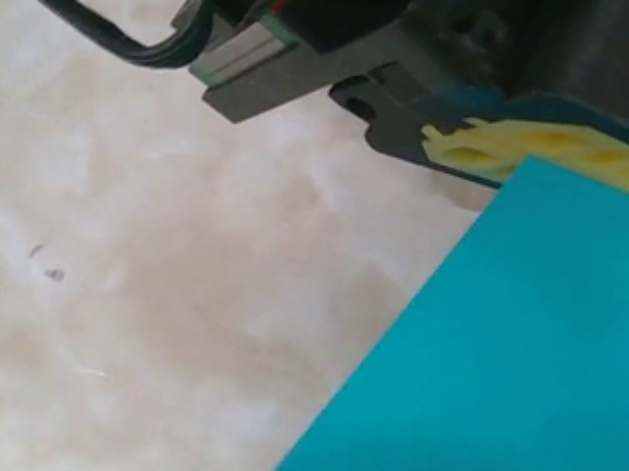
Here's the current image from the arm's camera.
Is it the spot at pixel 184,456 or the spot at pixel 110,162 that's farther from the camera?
the spot at pixel 110,162
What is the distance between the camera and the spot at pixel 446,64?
approx. 11.1 cm
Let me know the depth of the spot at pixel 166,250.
approx. 22.5 cm
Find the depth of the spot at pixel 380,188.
approx. 22.7 cm
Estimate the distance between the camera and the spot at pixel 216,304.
approx. 21.6 cm
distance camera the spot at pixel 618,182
approx. 13.9 cm
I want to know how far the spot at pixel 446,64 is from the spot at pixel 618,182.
approx. 4.8 cm
